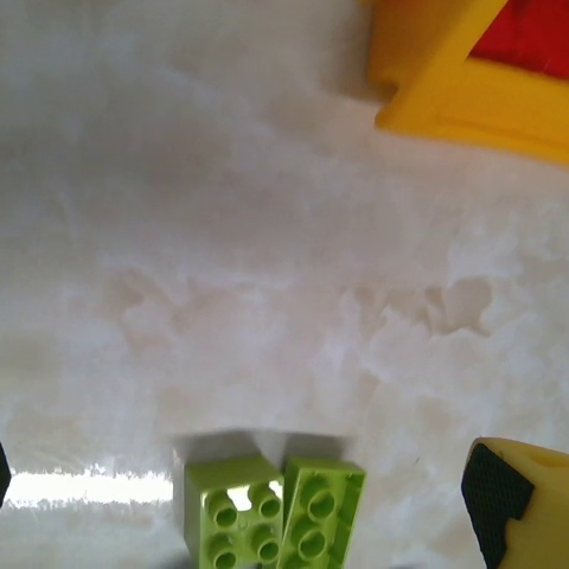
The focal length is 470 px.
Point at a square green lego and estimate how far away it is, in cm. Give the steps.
Position in the image: (232, 497)
Endpoints: (185, 512), (282, 512)
Size in pixels = 282 − 185 = 97 px
Physical size ≈ 3.5 cm
Depth = focal length × physical size / size in pixels = 470 × 3.5 / 97 = 17.0 cm
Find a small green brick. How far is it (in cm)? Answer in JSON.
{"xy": [323, 488], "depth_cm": 17.9}
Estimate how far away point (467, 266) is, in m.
0.209
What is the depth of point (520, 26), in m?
0.162
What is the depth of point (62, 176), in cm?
14.7
